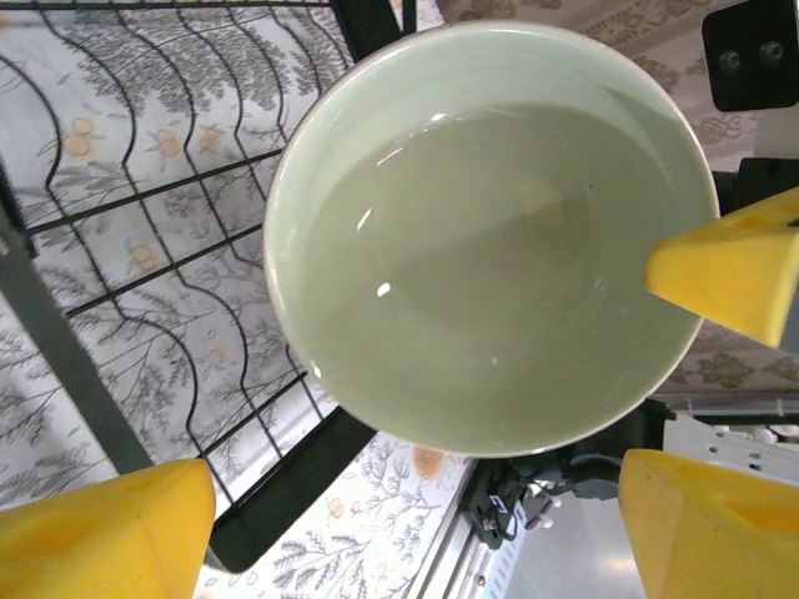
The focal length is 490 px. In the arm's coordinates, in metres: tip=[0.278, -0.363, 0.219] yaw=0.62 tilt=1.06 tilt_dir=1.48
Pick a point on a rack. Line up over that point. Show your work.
Rack: at (79, 315)
Going straight down, the gripper lands at: (78, 455)
Error right in the picture ≈ -0.010 m
Error up in the picture ≈ 0.065 m
Picture right, in the arm's axes = (cos(yaw), sin(yaw)) = (cos(0.62), sin(0.62)) = (0.814, 0.581)
Picture up, in the arm's axes = (-sin(yaw), cos(yaw)) = (-0.581, 0.814)
Move = error right · picture right + error up · picture up = -0.010 · (0.814, 0.581) + 0.065 · (-0.581, 0.814) = (-0.046, 0.047) m
New position = tip + move = (0.278, -0.363) + (-0.046, 0.047) = (0.232, -0.316) m
Distance to move = √((-0.046)² + 0.047²) = 0.066 m
Lined up before moving (within 0.02 m)? 0.066 ≥ 0.02, so no
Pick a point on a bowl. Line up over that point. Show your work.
Bowl: at (476, 196)
Going straight down, the gripper lands at: (78, 455)
Error right in the picture ≈ 0.074 m
Error up in the picture ≈ 0.098 m
Picture right, in the arm's axes = (cos(yaw), sin(yaw)) = (cos(0.62), sin(0.62)) = (0.814, 0.581)
Picture up, in the arm's axes = (-sin(yaw), cos(yaw)) = (-0.581, 0.814)
Move = error right · picture right + error up · picture up = 0.074 · (0.814, 0.581) + 0.098 · (-0.581, 0.814) = (0.003, 0.123) m
New position = tip + move = (0.278, -0.363) + (0.003, 0.123) = (0.281, -0.240) m
Distance to move = √(0.003² + 0.123²) = 0.123 m
Lined up before moving (within 0.02 m)? 0.123 ≥ 0.02, so no
